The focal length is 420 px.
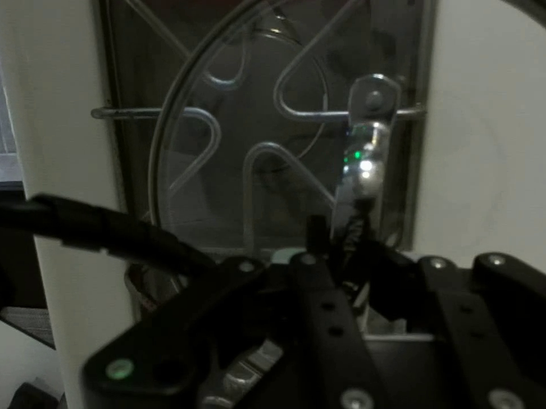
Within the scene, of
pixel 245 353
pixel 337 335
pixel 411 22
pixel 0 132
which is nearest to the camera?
pixel 337 335

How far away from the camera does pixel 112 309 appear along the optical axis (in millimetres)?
344

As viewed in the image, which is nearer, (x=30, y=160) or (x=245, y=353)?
(x=245, y=353)

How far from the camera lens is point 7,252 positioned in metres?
0.539

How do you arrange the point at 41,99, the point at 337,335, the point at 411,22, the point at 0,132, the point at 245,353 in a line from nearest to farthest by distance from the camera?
1. the point at 337,335
2. the point at 245,353
3. the point at 411,22
4. the point at 41,99
5. the point at 0,132

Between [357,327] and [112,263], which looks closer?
[357,327]

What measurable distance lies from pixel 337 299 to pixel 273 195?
0.638 ft

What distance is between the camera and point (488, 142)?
0.919ft

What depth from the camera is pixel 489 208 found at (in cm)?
29.4

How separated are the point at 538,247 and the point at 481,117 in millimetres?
102

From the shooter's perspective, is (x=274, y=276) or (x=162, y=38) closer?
(x=274, y=276)

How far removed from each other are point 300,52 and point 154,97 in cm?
11.1

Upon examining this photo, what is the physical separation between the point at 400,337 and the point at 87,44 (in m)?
0.278

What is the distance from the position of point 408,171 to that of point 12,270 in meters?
0.524

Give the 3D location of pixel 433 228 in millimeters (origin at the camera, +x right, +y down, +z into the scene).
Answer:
(113, 17, 300)

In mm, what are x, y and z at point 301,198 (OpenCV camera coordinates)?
(20, -4, 296)

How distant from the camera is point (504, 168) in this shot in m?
0.284

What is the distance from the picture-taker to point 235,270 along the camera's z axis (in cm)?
12.2

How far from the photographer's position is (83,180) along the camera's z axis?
0.311 m

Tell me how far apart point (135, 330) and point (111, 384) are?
0.017 m

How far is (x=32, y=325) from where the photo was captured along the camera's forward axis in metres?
0.569

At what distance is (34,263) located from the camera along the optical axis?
21.22 inches

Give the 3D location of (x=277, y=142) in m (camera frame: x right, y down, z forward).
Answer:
(0.003, -0.041, 0.273)
